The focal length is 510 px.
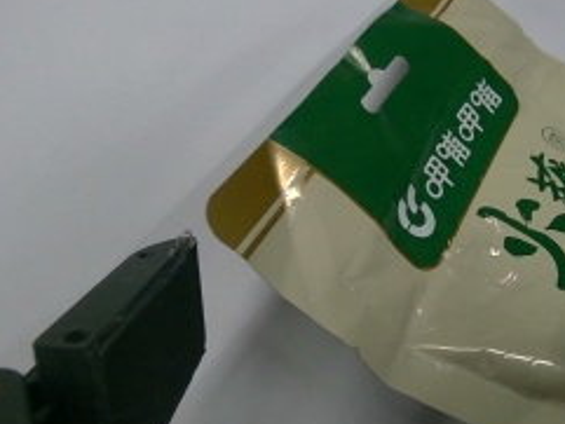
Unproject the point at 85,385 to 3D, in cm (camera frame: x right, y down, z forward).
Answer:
(-2.4, 2.1, 6.4)

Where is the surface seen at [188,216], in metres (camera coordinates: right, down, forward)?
(-0.026, 0.001, 0.148)

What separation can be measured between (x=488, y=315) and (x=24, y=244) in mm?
124

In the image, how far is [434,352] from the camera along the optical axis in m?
0.101

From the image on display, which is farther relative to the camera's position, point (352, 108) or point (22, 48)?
point (22, 48)

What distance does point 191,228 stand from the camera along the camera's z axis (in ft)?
0.480

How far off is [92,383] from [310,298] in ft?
0.140

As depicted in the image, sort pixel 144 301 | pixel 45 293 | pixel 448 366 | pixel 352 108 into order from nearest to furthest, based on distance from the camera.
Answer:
pixel 144 301
pixel 448 366
pixel 352 108
pixel 45 293

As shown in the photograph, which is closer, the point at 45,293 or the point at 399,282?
the point at 399,282

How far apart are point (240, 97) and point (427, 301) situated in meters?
0.092

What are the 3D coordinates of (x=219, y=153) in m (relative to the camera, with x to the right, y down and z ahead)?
(-0.018, -0.017, 0.158)

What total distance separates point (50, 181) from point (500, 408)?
5.34 inches

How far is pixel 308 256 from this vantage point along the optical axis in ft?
0.323

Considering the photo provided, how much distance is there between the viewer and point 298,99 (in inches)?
6.48

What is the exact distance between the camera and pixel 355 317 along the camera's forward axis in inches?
3.86

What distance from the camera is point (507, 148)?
13.9cm

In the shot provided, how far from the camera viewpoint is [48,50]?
18.3 centimetres

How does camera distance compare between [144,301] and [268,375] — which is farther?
[268,375]

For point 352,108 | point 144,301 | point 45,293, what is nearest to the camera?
point 144,301

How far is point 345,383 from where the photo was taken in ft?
0.401

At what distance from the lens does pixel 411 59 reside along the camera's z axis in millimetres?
135

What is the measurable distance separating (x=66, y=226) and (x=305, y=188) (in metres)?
0.080

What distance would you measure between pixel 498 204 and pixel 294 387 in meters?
0.069
